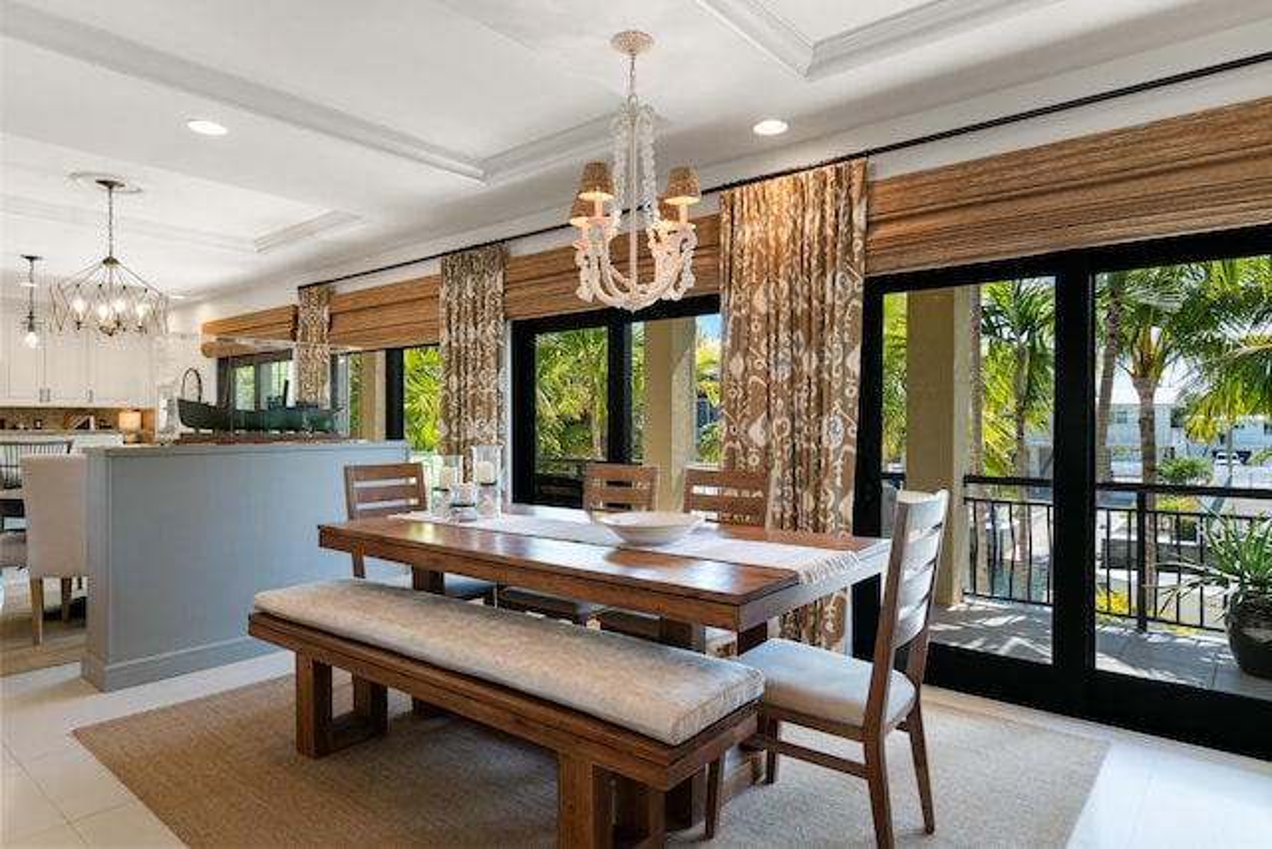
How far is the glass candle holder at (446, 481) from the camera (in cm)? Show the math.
Edge pixels: (448, 454), (445, 517)
True size ≈ 25.4 cm
Size in the image = √((448 − 445)² + (517 − 454)²) = 63 px
Focal length ≈ 760 px
Distance from the camera = focal length × true size / size in the image = 760 × 25.4 / 63 = 306.4 cm
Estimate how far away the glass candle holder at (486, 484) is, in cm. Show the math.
Edge pixels: (486, 444), (488, 516)
True size ≈ 29.0 cm
Size in the image = √((488 − 486)² + (516 − 444)²) = 72 px
Distance from the camera = focal length × true size / size in the image = 760 × 29.0 / 72 = 306.1 cm
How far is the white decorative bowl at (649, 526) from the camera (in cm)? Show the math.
Edge pixels: (596, 522), (703, 522)
True size ≈ 34.6 cm
Size in the image = 703 − 596 = 107 px
Distance from the camera = focal length × true size / size in the image = 760 × 34.6 / 107 = 245.8 cm
